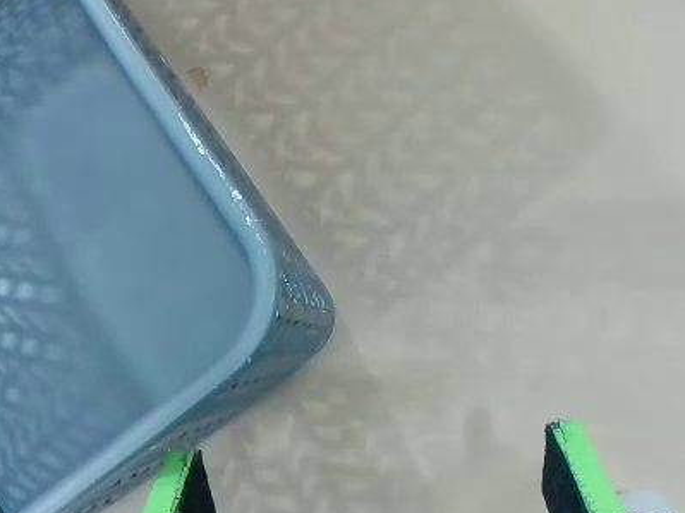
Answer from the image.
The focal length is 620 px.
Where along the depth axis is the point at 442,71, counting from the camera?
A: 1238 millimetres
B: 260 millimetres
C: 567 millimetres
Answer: B: 260 millimetres
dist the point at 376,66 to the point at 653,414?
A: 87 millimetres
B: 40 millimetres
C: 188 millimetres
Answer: C: 188 millimetres
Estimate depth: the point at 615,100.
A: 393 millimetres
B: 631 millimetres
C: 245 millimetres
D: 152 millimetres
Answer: C: 245 millimetres
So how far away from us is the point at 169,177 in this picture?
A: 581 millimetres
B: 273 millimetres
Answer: B: 273 millimetres
